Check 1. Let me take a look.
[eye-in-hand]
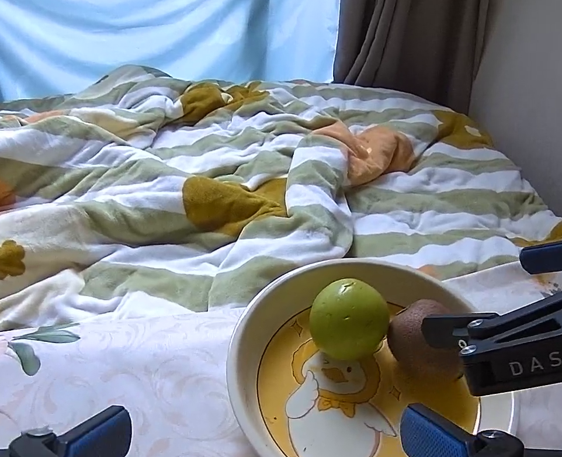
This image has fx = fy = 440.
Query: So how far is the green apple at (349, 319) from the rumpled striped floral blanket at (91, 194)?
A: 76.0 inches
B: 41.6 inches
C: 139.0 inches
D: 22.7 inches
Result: D
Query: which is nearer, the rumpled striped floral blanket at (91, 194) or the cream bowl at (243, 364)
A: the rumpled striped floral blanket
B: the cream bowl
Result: B
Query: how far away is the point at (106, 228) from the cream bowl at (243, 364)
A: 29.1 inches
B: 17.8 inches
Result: B
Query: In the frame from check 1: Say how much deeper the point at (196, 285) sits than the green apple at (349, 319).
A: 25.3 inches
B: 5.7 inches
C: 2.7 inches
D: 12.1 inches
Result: D
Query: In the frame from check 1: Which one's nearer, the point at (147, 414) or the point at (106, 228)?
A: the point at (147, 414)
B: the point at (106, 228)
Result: A
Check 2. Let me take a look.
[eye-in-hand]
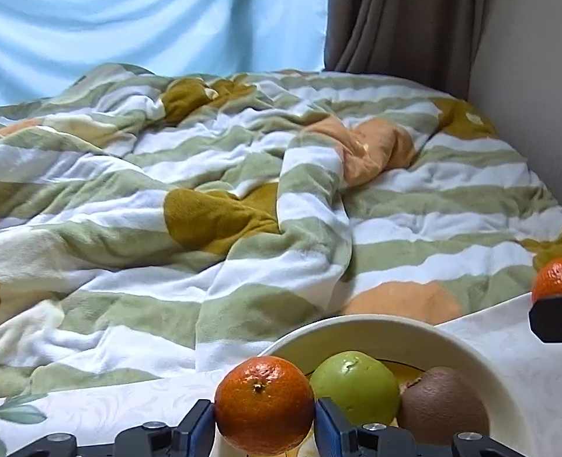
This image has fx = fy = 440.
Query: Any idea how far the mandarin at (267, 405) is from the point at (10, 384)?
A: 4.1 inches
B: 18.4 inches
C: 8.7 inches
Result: B
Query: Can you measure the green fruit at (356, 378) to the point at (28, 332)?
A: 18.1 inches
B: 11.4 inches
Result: A
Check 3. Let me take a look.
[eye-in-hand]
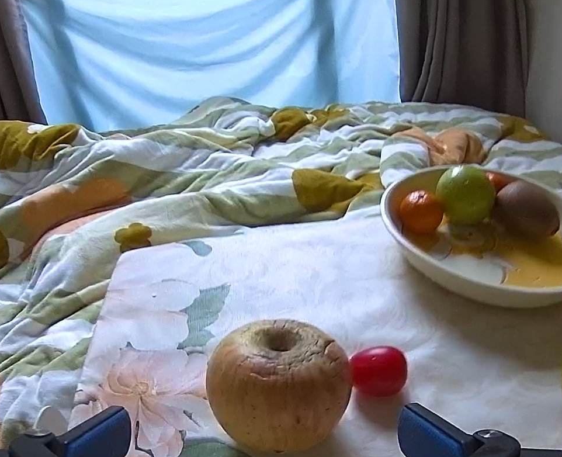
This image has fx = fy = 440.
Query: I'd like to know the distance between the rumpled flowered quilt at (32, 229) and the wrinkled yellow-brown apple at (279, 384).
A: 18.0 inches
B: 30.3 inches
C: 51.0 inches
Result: B
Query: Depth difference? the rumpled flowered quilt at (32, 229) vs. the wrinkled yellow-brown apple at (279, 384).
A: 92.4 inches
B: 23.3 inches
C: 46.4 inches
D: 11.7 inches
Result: B
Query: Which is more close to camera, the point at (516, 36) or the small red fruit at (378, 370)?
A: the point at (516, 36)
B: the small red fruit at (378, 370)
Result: B
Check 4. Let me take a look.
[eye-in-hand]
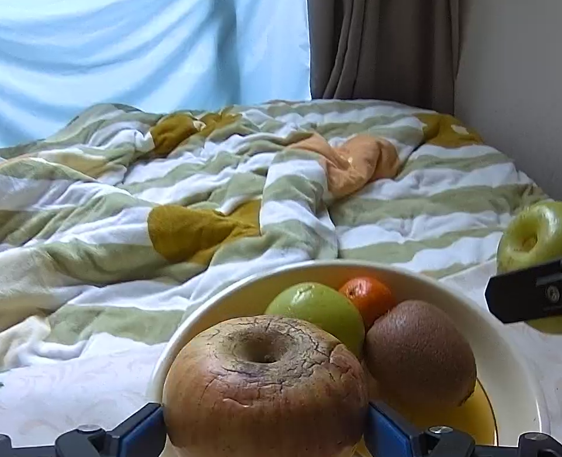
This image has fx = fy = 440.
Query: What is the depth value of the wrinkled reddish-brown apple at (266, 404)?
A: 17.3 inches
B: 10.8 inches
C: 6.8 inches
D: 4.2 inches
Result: D
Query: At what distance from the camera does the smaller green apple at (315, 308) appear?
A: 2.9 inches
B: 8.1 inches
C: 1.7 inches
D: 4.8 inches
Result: B
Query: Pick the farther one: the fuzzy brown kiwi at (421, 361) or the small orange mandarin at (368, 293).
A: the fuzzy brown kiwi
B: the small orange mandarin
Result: B
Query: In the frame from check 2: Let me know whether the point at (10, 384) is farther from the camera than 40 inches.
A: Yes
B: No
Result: B
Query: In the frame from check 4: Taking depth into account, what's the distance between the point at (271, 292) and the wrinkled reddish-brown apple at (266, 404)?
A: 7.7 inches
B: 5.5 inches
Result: B
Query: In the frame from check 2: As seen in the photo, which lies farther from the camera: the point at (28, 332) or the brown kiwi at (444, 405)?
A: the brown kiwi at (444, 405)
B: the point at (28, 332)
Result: B
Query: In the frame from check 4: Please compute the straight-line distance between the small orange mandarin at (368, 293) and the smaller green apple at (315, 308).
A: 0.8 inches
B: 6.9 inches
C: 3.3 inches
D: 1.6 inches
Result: D
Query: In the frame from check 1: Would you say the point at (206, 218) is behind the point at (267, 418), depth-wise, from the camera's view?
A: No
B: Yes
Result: B
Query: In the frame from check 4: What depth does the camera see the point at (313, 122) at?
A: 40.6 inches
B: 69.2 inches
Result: A
